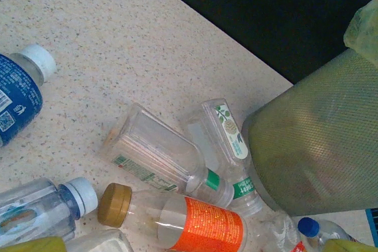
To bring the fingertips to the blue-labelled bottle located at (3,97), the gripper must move 13.6 cm to the left, 2.7 cm up and 11.2 cm forward.
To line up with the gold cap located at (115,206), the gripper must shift left.
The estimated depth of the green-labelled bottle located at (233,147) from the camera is 33.3 cm.
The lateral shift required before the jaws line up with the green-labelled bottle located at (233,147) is 5.0 cm to the right.
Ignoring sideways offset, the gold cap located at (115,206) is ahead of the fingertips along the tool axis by 11.4 cm.
